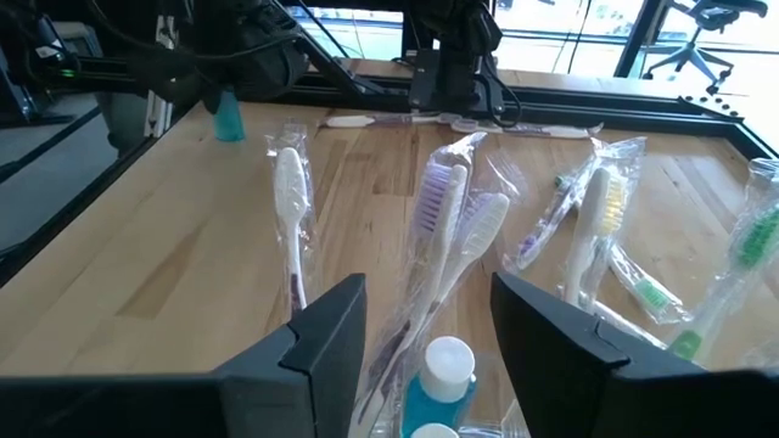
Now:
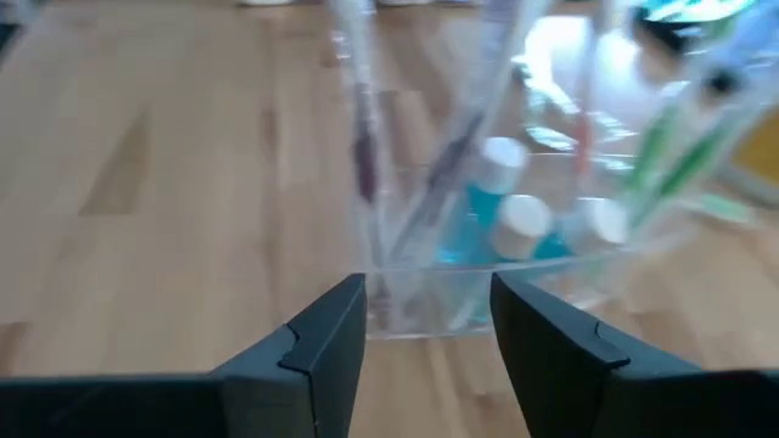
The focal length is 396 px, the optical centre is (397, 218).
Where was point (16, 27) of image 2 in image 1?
[155, 140]
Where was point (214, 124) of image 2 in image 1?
[255, 240]
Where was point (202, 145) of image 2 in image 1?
[236, 260]
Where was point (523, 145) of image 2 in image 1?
hidden
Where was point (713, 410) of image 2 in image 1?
on the gripper
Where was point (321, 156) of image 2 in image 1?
hidden
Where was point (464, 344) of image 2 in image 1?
out of view
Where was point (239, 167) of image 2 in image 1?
[256, 287]
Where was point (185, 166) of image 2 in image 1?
[214, 279]
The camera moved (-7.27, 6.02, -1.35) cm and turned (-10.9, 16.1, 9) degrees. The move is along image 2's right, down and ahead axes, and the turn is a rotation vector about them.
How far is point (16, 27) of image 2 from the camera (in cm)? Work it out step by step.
In image 1: (155, 140)
Lens distortion: small
Without the rotation = (155, 140) rotated by (10.9, -16.1, -9) degrees = (-79, 87)
Parallax in x = -79 - 16 = -95 px
Pixels from centre = -79 - 397 = -476 px
Depth = (focal length × move right - pixels from centre × move ahead) / parallax = (396 × (-7.27) - (-476) × (-1.35)) / (-95) = (-2878.92 - 642.6) / (-95) = -3521.52 / (-95) = 37.1 cm
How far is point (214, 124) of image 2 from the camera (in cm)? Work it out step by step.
In image 1: (255, 240)
Lens distortion: small
Without the rotation = (255, 240) rotated by (10.9, -16.1, -9) degrees = (111, 197)
Parallax in x = 111 - 214 = -103 px
Pixels from centre = 111 - 397 = -286 px
Depth = (focal length × move right - pixels from centre × move ahead) / parallax = (396 × (-7.27) - (-286) × (-1.35)) / (-103) = (-2878.92 - 386.1) / (-103) = -3265.02 / (-103) = 31.7 cm
